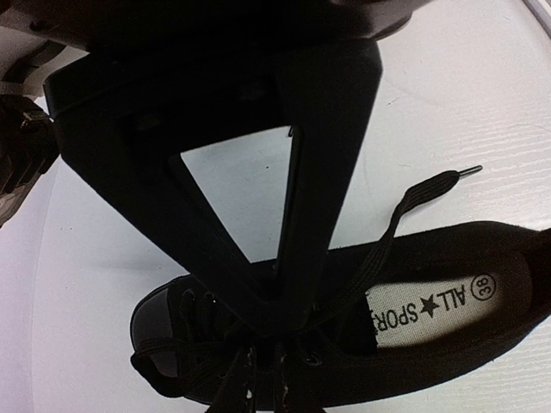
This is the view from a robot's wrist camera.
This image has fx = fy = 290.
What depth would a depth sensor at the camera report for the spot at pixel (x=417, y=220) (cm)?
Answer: Roughly 15.0 centimetres from the viewpoint.
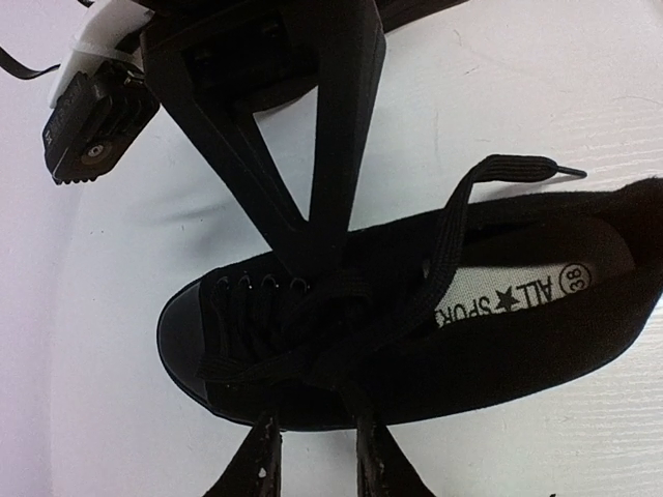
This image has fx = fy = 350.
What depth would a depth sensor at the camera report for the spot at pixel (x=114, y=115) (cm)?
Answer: Roughly 11.0 centimetres from the viewpoint.
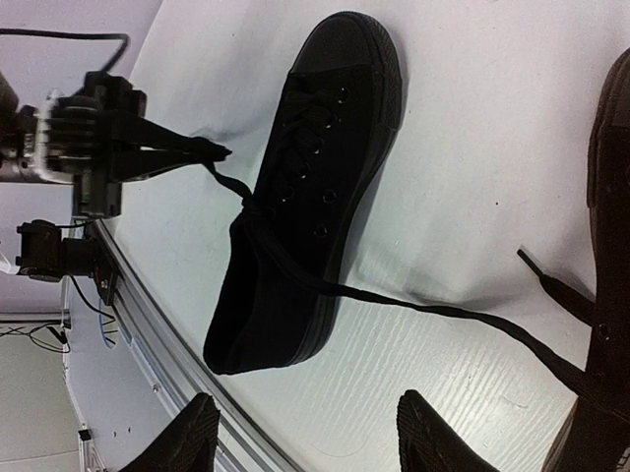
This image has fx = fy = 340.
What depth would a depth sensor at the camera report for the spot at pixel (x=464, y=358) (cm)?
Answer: Roughly 16.8 centimetres from the viewpoint.
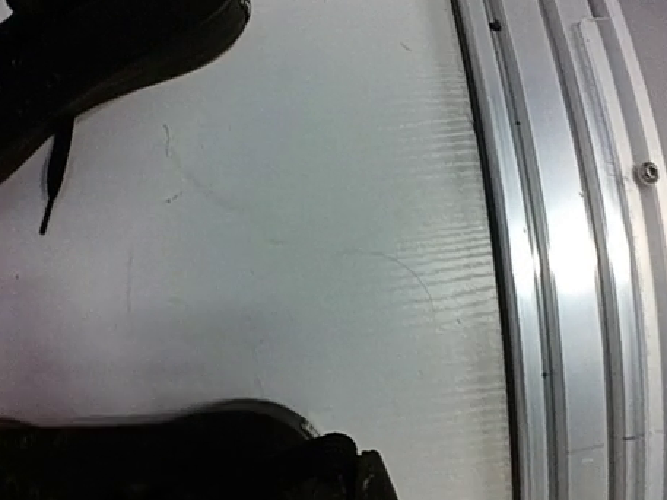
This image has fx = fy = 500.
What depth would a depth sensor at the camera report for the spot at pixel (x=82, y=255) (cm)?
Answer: Roughly 22.7 centimetres from the viewpoint.
